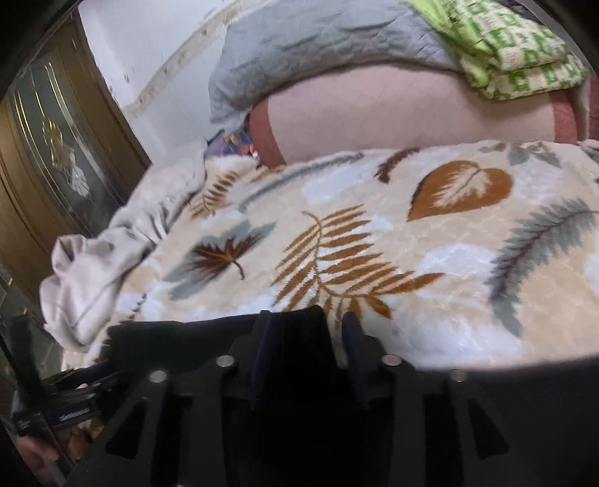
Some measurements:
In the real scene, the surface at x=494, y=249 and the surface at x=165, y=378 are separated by 9 inches, point to point.
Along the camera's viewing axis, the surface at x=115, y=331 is 8 inches out.
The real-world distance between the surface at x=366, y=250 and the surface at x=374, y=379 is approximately 6 inches.
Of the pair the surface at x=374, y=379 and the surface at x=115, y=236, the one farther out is the surface at x=115, y=236.
